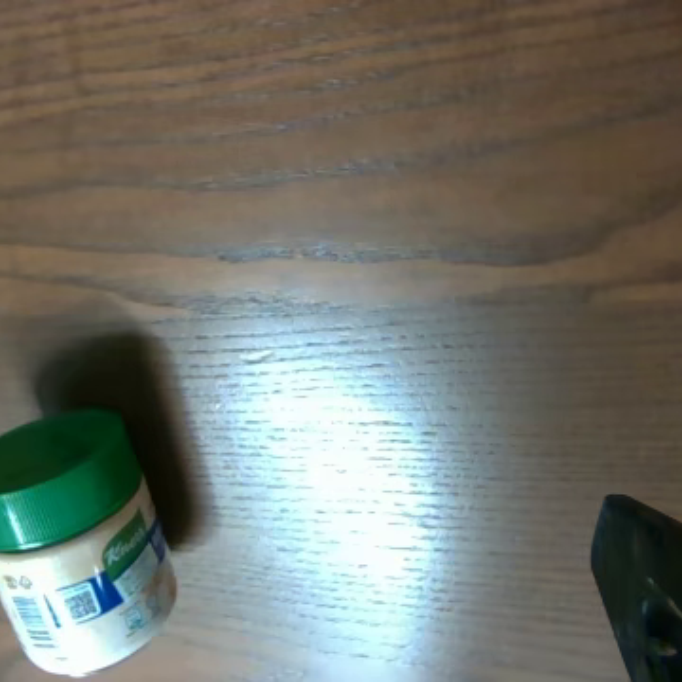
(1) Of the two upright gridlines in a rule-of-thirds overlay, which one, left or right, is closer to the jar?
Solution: Left.
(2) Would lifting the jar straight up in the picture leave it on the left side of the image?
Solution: Yes.
